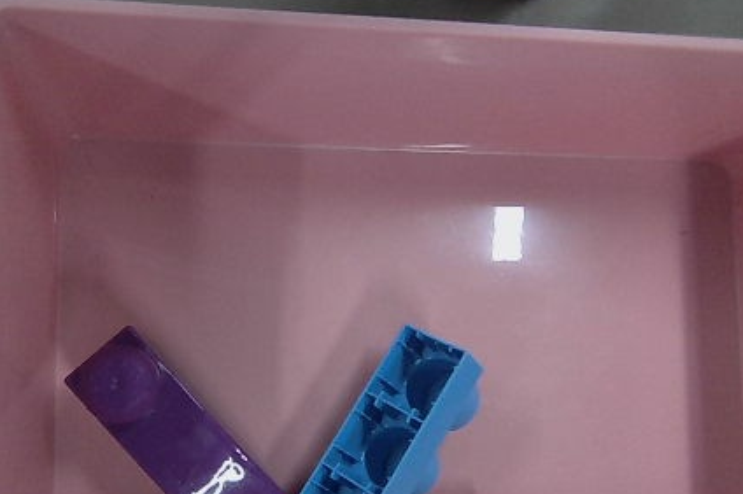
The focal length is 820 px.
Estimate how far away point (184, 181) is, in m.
0.347
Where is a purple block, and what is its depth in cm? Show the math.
Position in the image: (176, 440)
Endpoints: (150, 475), (212, 418)
Apparent span = √((212 − 150)² + (475 − 418)²) = 84 px
True span ≈ 3.1 cm
Depth = focal length × true span / apparent span = 820 × 3.1 / 84 = 30.3 cm
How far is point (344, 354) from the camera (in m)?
0.350
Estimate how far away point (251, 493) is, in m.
0.313
